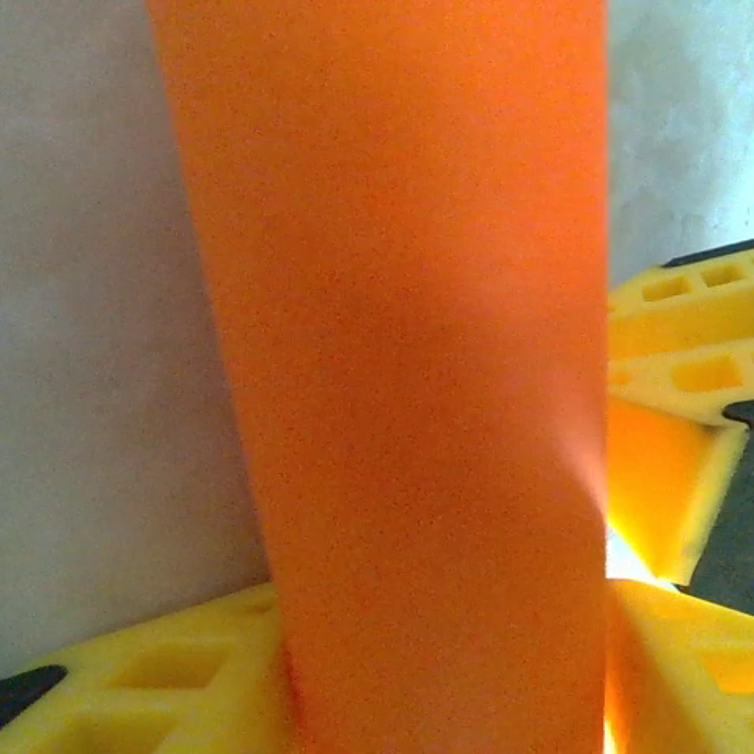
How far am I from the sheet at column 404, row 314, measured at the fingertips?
It measures 0.055 m.
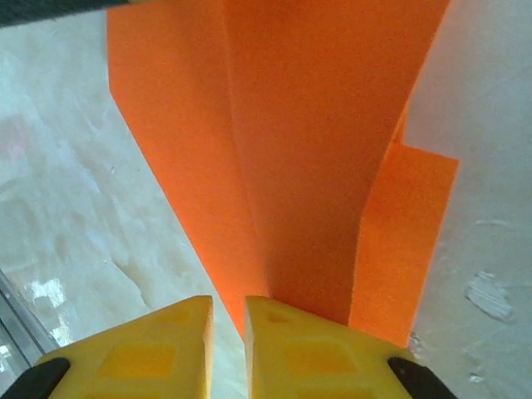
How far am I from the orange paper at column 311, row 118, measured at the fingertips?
It measures 0.049 m.
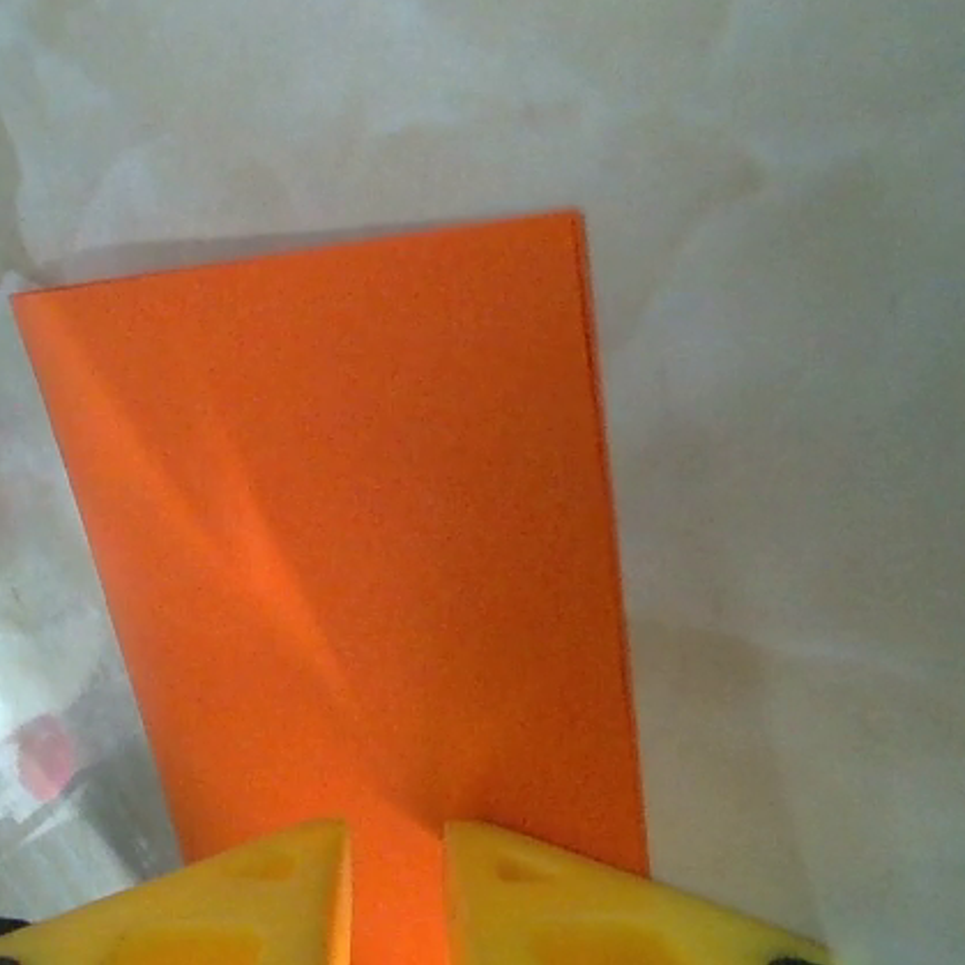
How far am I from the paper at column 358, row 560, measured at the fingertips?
It measures 0.032 m.
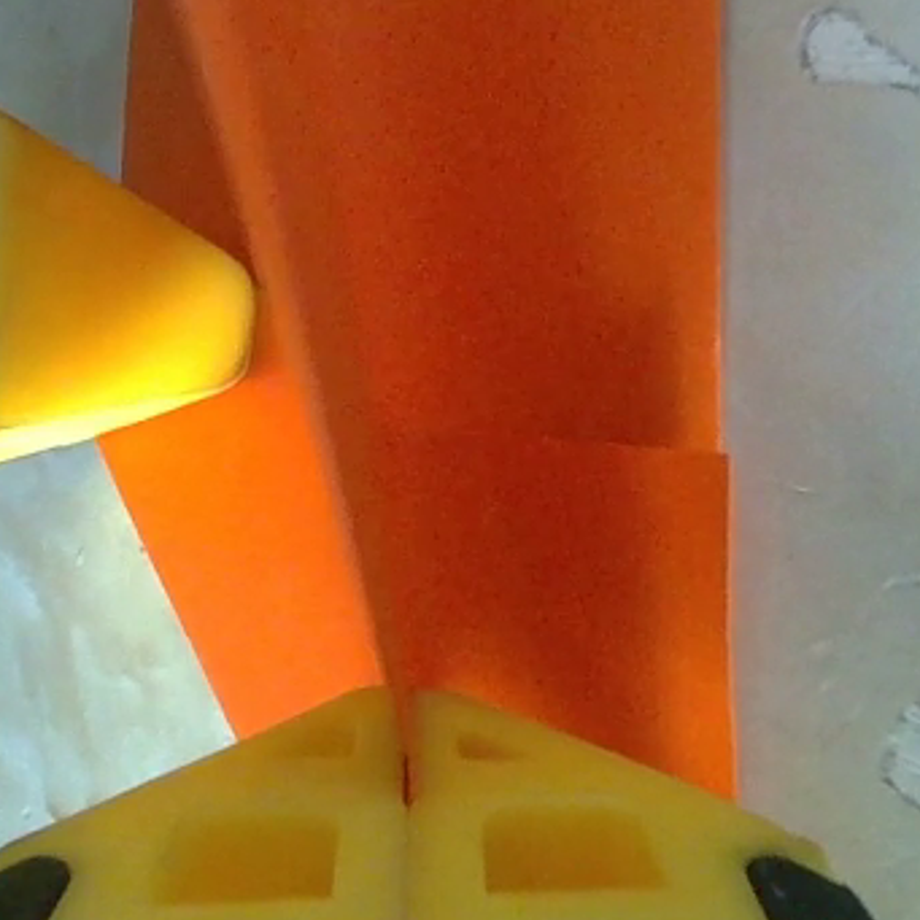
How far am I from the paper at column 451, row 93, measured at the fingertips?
It measures 0.065 m.
